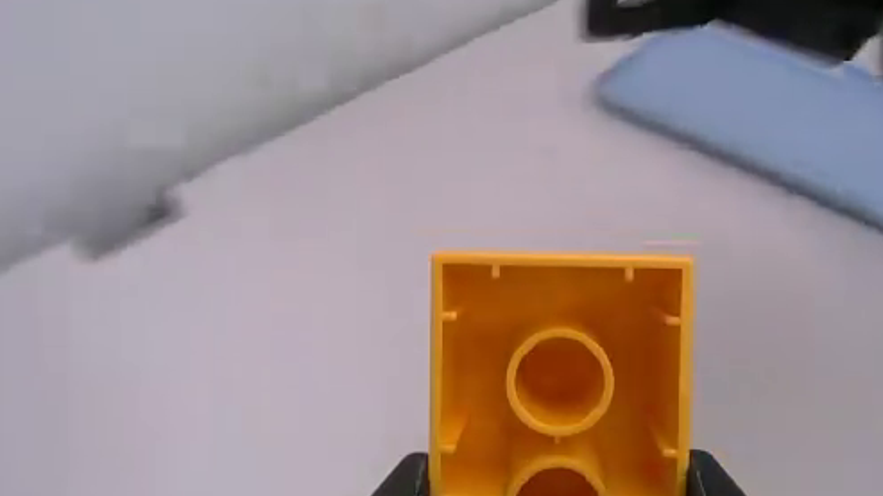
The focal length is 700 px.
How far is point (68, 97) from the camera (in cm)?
41.2
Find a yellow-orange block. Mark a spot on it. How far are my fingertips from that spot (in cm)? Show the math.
Where the fingertips would meet: pixel (547, 493), depth ≈ 9.5 cm
Yellow-orange block: pixel (561, 367), depth ≈ 8.8 cm
Ahead = object depth - fingertip depth = 8.8 - 9.5 = -0.7 cm
Right of the fingertips ≈ 0.2 cm
Down from the fingertips ≈ -1.8 cm
Distance = sqrt(ahead^2 + right^2 + down^2) = sqrt((-0.7)^2 + 0.2^2 + (-1.8)^2) = 1.9 cm
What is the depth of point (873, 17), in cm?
21.7
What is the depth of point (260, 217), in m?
0.46
